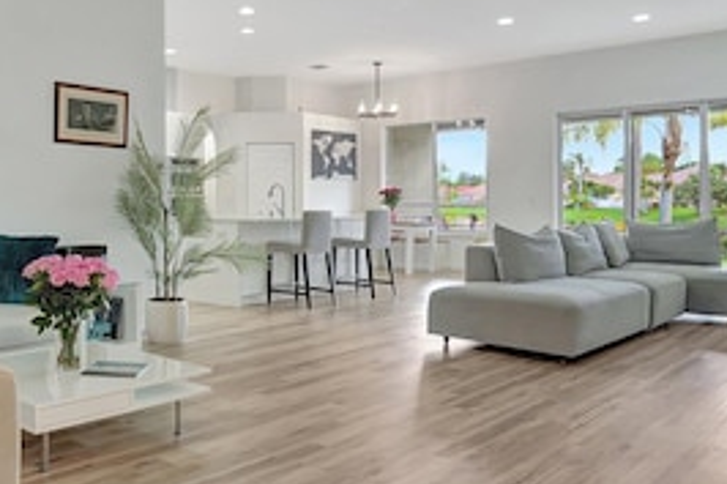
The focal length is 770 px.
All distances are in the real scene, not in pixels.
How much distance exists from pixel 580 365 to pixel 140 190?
3.17 meters

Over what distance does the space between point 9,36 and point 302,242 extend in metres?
4.02

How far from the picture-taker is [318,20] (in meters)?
7.79

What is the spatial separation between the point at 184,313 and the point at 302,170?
470 cm

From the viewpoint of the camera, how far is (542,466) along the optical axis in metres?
3.42

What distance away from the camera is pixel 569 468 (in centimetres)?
342

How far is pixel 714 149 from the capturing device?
9.98 m

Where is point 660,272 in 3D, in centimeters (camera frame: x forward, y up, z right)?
(721, -23, 236)

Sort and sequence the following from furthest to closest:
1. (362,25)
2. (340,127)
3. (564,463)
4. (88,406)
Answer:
(340,127) > (362,25) > (564,463) > (88,406)

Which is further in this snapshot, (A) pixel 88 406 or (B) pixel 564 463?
(B) pixel 564 463

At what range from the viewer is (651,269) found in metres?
7.40

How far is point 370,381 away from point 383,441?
1.13 meters

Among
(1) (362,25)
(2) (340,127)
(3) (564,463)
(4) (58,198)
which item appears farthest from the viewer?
(2) (340,127)

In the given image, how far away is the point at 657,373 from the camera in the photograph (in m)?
5.28

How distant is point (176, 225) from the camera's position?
5737 millimetres

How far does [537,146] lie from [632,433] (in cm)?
730

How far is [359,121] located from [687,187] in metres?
4.32

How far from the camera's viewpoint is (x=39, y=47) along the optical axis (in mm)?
4736

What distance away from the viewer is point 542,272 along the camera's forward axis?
6.17m

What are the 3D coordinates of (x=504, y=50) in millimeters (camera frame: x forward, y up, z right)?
(10075, 2404, 1625)

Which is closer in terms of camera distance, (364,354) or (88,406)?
(88,406)

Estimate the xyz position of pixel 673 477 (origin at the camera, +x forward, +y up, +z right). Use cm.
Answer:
(340, -90, 114)

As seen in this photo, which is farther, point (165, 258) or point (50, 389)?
point (165, 258)
